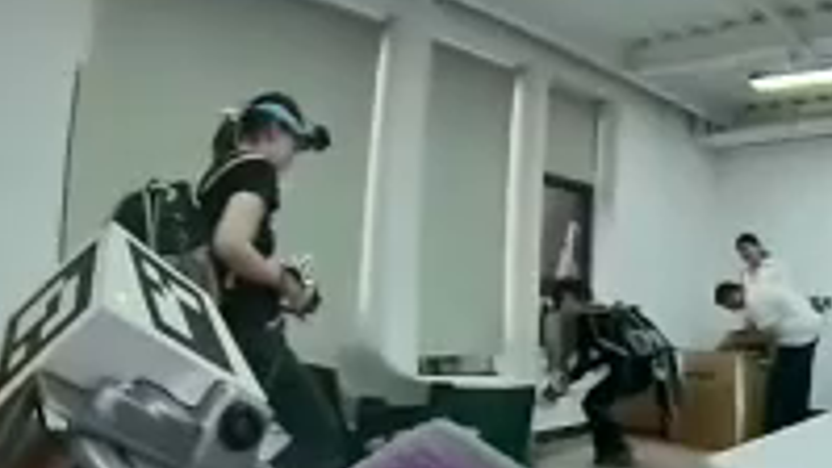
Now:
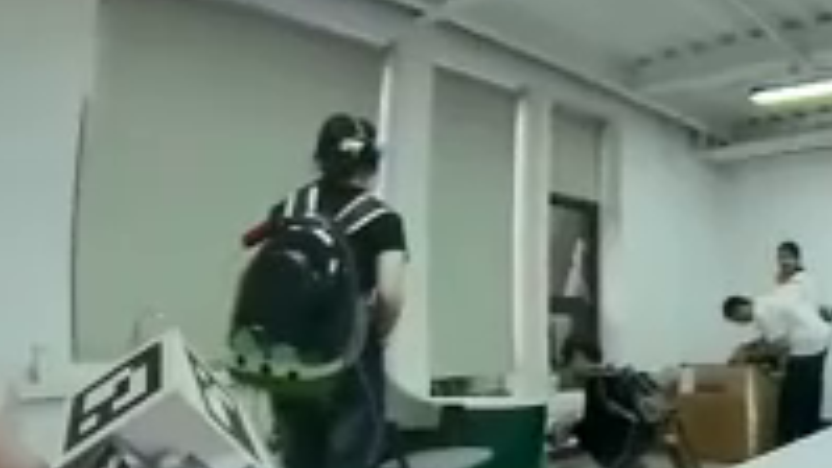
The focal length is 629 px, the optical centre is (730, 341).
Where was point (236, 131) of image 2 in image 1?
[229, 100]
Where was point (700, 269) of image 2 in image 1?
[693, 255]
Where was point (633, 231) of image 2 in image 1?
[627, 214]
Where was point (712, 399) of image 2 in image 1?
[701, 385]
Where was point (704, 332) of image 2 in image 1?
[694, 317]
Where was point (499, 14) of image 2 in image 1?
out of view
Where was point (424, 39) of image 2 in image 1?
[422, 14]
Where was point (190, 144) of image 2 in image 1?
[183, 112]
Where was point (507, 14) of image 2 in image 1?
out of view
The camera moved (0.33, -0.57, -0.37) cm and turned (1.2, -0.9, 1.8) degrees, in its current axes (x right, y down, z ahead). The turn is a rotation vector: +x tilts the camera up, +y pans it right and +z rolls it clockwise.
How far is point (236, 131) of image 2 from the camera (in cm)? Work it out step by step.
Match in image 1: (229, 100)
Lens distortion: too large to triangulate
Depth ~ 263.2 cm
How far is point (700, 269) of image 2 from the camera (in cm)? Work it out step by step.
Match in image 1: (693, 255)
Lens distortion: small
Without the rotation = (693, 255) rotated by (-1.2, 0.9, -1.8) degrees = (701, 269)
Disparity in x = 701 - 700 = 1 px, too small to triangulate
Depth ~ 562.0 cm
